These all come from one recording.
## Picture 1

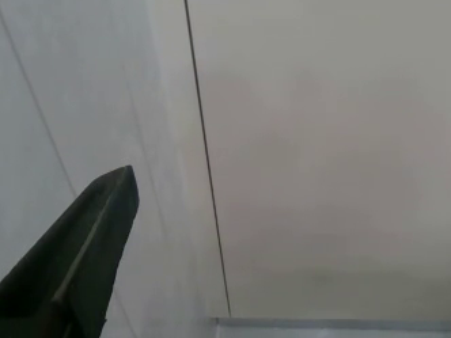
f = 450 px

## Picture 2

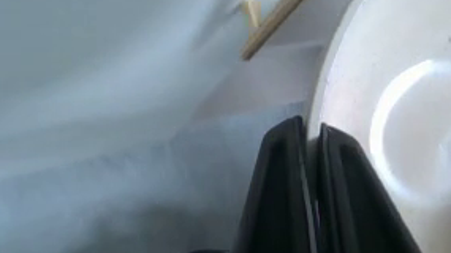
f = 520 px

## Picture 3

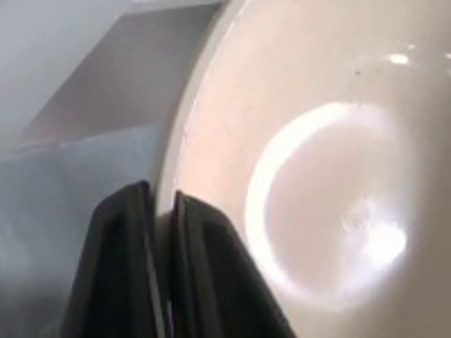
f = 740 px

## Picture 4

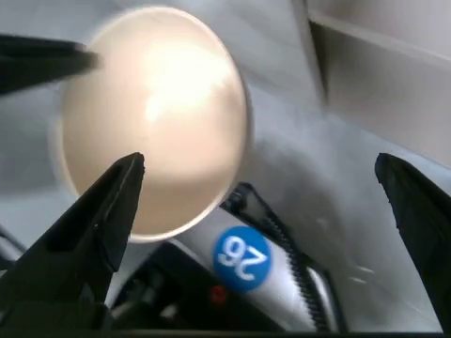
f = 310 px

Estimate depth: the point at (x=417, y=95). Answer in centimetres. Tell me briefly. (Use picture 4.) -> The point at (x=417, y=95) is at a depth of 51.8 cm.
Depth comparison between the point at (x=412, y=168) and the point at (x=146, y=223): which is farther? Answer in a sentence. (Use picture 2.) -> Between the point at (x=146, y=223) and the point at (x=412, y=168), the one that lies farther from the camera is the point at (x=146, y=223).
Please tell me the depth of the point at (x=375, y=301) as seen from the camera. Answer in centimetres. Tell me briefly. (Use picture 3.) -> The point at (x=375, y=301) sits 19.3 cm from the camera.
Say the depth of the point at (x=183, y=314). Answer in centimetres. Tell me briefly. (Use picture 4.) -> The scene depth at the point at (x=183, y=314) is 51.7 cm.
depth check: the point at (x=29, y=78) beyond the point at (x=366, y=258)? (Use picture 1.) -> No
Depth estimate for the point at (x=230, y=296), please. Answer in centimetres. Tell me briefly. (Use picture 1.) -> The point at (x=230, y=296) sits 65.7 cm from the camera.
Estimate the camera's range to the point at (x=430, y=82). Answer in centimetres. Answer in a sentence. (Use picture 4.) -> Looking through the camera, the point at (x=430, y=82) is about 51.1 cm away.
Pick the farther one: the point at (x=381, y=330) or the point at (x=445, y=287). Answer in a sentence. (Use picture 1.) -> Between the point at (x=381, y=330) and the point at (x=445, y=287), the object deeper in the scene is the point at (x=381, y=330).
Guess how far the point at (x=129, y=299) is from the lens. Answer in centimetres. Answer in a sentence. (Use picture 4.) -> The camera sees the point at (x=129, y=299) at a depth of 55.0 cm.
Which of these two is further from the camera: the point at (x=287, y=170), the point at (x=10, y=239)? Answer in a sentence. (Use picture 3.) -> Between the point at (x=287, y=170) and the point at (x=10, y=239), the object deeper in the scene is the point at (x=10, y=239).
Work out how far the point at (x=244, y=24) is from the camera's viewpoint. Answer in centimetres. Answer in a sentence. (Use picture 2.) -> Looking through the camera, the point at (x=244, y=24) is about 39.5 cm away.
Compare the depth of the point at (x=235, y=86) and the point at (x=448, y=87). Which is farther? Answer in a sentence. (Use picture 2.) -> Of the point at (x=235, y=86) and the point at (x=448, y=87), the one farther from the camera is the point at (x=235, y=86).
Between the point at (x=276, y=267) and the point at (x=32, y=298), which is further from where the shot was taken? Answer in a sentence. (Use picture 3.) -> Between the point at (x=32, y=298) and the point at (x=276, y=267), the greater distance from the camera belongs to the point at (x=32, y=298).
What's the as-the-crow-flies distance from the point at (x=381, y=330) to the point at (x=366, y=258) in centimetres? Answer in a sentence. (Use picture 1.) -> A string stretched from the point at (x=381, y=330) to the point at (x=366, y=258) would measure 27.1 cm.
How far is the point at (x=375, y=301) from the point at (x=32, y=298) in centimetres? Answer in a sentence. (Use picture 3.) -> The real-world distance between the point at (x=375, y=301) and the point at (x=32, y=298) is approximately 65.4 cm.
